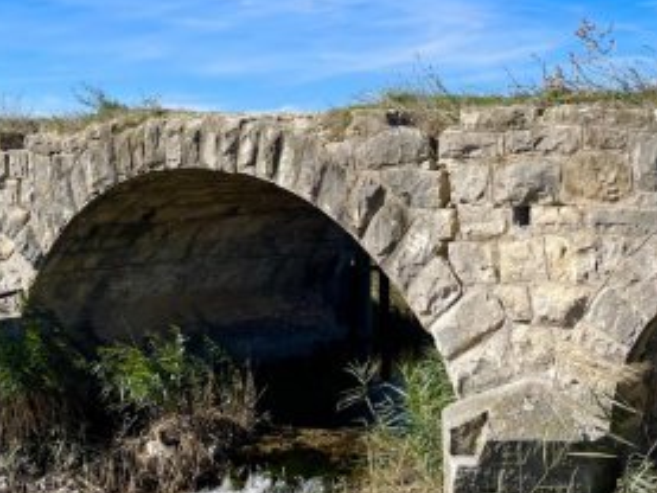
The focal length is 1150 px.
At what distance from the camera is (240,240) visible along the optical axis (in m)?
10.9

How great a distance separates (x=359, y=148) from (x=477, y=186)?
2.74 ft

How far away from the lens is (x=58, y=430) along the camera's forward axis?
29.2 ft

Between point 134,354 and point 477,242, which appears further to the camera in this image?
point 134,354

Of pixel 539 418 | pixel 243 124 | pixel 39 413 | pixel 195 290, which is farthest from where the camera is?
pixel 195 290

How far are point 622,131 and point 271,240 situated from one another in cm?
596

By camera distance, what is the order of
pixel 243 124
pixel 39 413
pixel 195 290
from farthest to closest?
pixel 195 290, pixel 39 413, pixel 243 124

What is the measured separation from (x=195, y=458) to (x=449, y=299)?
10.6ft

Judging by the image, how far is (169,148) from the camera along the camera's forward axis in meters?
8.08

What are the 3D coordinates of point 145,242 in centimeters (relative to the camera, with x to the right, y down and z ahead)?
(-158, -4, 1002)

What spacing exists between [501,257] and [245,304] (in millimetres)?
5744

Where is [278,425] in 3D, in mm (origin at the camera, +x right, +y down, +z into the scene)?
(-433, 1552, 10189)

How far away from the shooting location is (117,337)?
10.3 m

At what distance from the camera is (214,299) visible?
11211 millimetres

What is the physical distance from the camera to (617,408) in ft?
18.6

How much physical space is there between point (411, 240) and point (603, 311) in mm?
1226

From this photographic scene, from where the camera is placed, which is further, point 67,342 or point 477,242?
point 67,342

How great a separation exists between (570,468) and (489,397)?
0.54 meters

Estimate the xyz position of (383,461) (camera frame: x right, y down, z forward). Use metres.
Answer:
(0.34, 1.31, 7.20)

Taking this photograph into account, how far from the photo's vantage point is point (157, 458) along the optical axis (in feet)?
28.4

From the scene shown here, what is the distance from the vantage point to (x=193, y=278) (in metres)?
10.9

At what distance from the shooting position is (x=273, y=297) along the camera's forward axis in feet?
38.7

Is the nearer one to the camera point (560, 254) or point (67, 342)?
point (560, 254)
